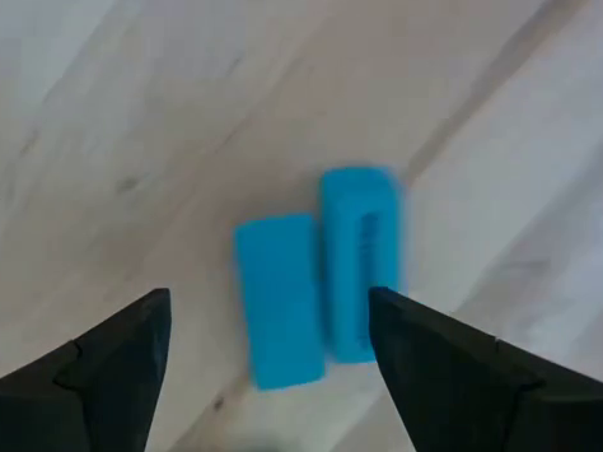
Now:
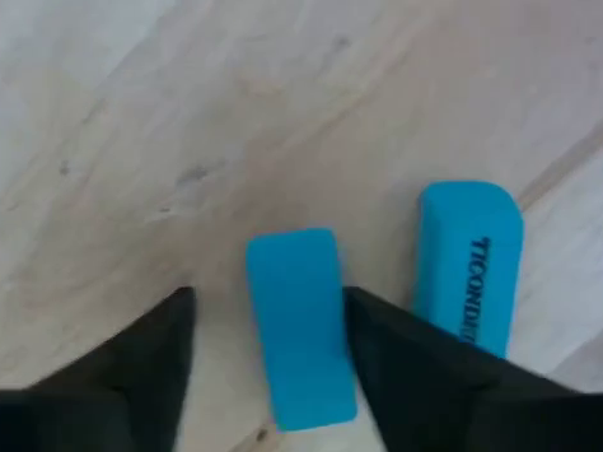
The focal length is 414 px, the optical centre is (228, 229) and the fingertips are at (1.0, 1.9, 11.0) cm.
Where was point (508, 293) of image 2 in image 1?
[393, 256]
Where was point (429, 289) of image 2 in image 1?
[331, 261]
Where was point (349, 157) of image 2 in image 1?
[257, 156]
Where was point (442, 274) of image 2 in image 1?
[339, 248]
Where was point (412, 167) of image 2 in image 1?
[310, 157]
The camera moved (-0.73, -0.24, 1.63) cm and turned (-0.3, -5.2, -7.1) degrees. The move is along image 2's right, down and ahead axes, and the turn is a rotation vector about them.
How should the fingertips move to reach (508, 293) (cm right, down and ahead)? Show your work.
Same point in image 1: (393, 256)
Lens distortion: small
Corrected for the turn = (393, 256) rotated by (0.3, 5.2, 7.1) degrees = (433, 278)
Disparity in x = 433 - 508 = -75 px
Pixels from centre = 433 - 228 = 205 px
Depth = (focal length × move right - pixels from centre × move ahead) / disparity = (414 × (-0.73) - 205 × 1.63) / (-75) = (-302.22 - 334.15) / (-75) = -636.37 / (-75) = 8.5 cm
Right of the camera = (x - centre x) × depth / focal length = (508 - 228) × 8.5 / 414 = 5.7 cm
Down from the camera = (y - centre y) × depth / focal length = (293 - 229) × 8.5 / 414 = 1.3 cm
Offset = (right, down, depth) - fingertips = (5.7, 1.3, 8.5) - (1.0, 1.9, 11.0) = (4.7, -0.6, -2.5) cm
Between the fingers? maybe
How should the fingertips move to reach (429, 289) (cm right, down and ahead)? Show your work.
Same point in image 1: (331, 261)
Lens distortion: small
Corrected for the turn = (331, 261) rotated by (0.3, 5.2, 7.1) degrees = (367, 275)
Disparity in x = 367 - 429 = -62 px
Pixels from centre = 367 - 228 = 139 px
Depth = (focal length × move right - pixels from centre × move ahead) / disparity = (414 × (-0.73) - 139 × 1.63) / (-62) = (-302.22 - 226.57) / (-62) = -528.79 / (-62) = 8.5 cm
Right of the camera = (x - centre x) × depth / focal length = (429 - 228) × 8.5 / 414 = 4.1 cm
Down from the camera = (y - centre y) × depth / focal length = (289 - 229) × 8.5 / 414 = 1.2 cm
Offset = (right, down, depth) - fingertips = (4.1, 1.2, 8.5) - (1.0, 1.9, 11.0) = (3.1, -0.7, -2.5) cm
Between the fingers? maybe
